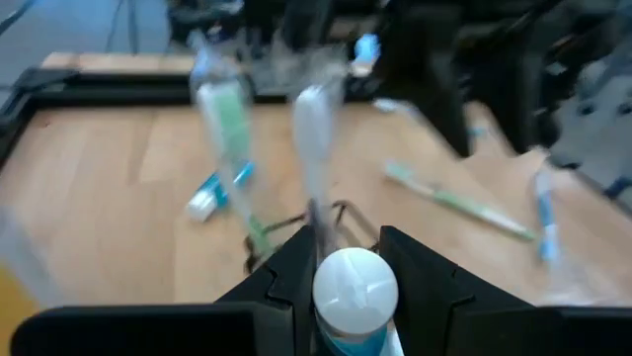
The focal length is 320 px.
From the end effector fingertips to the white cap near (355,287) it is 32 mm.
